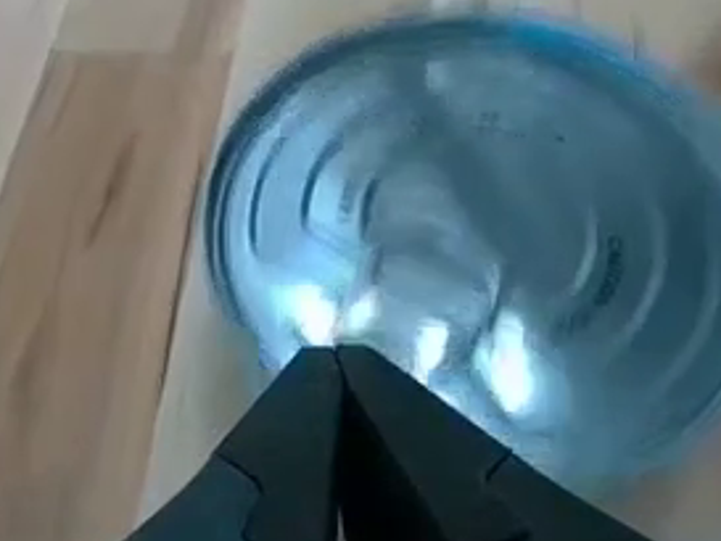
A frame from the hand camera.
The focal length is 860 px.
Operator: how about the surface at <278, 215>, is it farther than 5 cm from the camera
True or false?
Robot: True
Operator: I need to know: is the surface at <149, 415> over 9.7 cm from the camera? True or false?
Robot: True
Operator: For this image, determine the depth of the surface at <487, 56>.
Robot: 13.8 cm
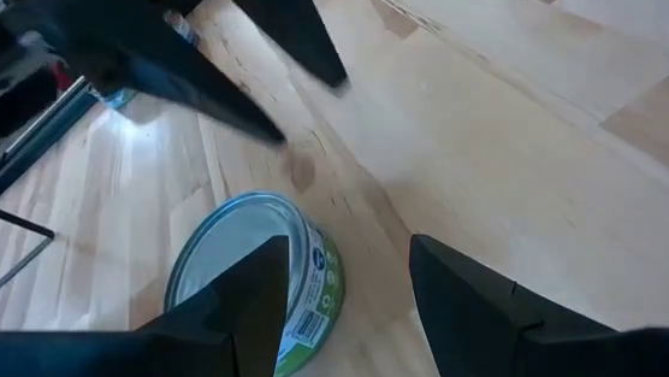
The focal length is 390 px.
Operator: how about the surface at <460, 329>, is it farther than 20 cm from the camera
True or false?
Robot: False
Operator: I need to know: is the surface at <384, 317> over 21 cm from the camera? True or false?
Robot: False
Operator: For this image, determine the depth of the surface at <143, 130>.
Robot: 39.9 cm
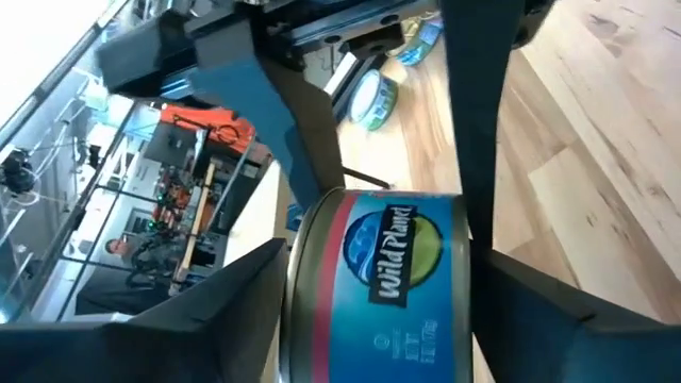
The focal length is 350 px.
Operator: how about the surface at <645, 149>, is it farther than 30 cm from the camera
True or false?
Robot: False
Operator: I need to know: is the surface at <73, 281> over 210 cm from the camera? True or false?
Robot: True
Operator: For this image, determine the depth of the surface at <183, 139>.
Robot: 408.4 cm
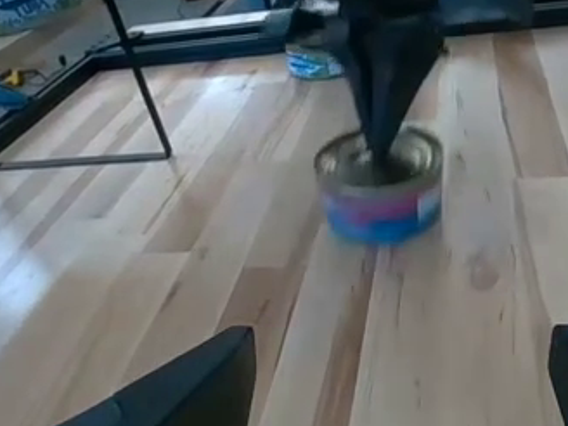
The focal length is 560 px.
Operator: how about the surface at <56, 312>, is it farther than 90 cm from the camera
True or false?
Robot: False
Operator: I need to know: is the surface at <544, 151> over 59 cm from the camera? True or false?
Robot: False
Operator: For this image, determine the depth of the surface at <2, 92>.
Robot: 65.7 cm
